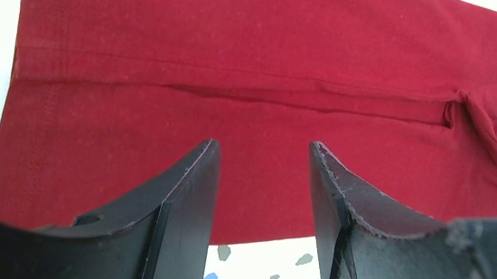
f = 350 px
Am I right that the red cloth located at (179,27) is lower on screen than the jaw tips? no
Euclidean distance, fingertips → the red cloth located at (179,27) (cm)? 13.7 cm
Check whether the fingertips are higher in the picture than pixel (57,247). yes
